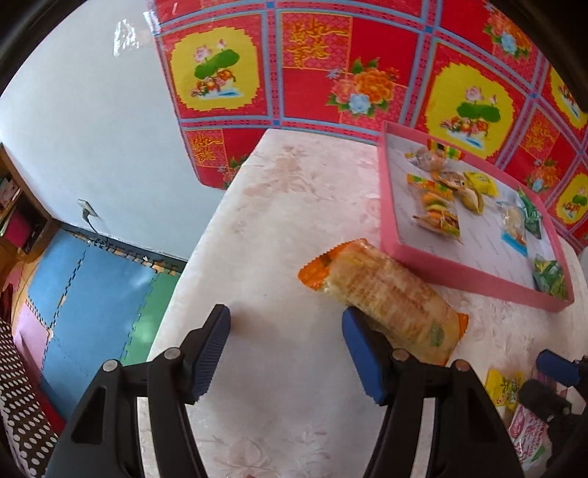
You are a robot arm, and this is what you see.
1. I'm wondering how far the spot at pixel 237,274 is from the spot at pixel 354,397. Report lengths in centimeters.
10.0 centimeters
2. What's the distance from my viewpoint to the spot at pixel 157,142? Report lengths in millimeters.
299 millimeters.
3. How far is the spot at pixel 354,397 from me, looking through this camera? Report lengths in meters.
It's about 0.099 meters away.
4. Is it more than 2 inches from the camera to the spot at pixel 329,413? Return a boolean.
true
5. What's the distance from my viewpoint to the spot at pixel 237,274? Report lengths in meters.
The camera is 0.136 meters from the spot at pixel 237,274.
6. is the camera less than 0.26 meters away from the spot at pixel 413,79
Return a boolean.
true
